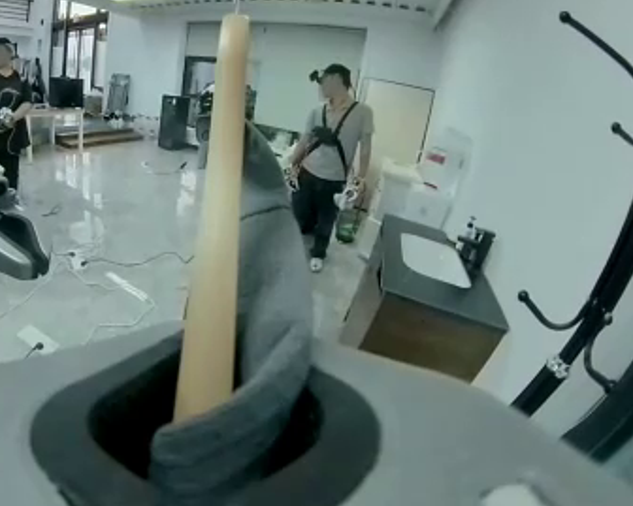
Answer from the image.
Operator: Give the depth of pixel 19,324 relative to the camera. (Unit: metres) Digits only.
Robot: 1.00
Operator: How long would a straight line from pixel 80,196 to pixel 46,15 be (metres)? Digits only.
Robot: 4.50
Operator: When you look at this picture and think about how far things are from the camera, which would you say is nearer, pixel 44,330 or pixel 61,17?
Robot: pixel 44,330
Operator: Given pixel 80,196 and pixel 162,21, return the one farther from the camera.
Robot: pixel 162,21
Operator: If you stretched a string from pixel 162,21 straight to pixel 19,324, how long would it be (metres)? Digits only.
Robot: 5.36
Operator: How far does pixel 115,213 lie from the point of view of this shot (metres)? Digits only.
Robot: 2.17
Operator: i need the depth for pixel 46,15
(Unit: metres) Digits only.
Robot: 2.39
